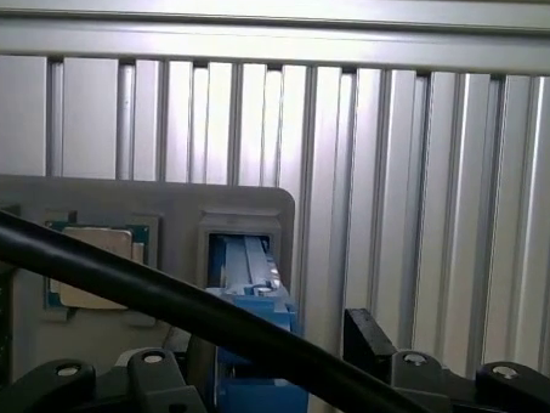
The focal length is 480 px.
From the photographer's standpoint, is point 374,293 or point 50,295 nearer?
point 50,295

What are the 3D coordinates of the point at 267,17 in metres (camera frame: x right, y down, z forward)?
(-0.004, -0.101, 0.253)

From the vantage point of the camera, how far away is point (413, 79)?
0.262 m

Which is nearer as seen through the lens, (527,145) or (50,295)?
(50,295)

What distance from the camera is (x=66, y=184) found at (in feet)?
0.815

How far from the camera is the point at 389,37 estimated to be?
0.261 m

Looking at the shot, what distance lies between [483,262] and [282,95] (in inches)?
5.71

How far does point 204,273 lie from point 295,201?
7.2cm

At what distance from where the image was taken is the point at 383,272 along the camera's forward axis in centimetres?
27.0

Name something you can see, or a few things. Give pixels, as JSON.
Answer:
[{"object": "disk", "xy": [243, 270]}, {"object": "black cable", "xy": [91, 262]}]

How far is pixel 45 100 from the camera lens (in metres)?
0.249

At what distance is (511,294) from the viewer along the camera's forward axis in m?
0.276

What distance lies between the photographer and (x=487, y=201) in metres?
0.272

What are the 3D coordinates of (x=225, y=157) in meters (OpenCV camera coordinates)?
(-0.027, -0.027, 0.258)

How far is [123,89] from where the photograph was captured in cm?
25.4

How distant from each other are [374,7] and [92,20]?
15.2 cm

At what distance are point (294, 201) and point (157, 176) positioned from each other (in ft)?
0.249
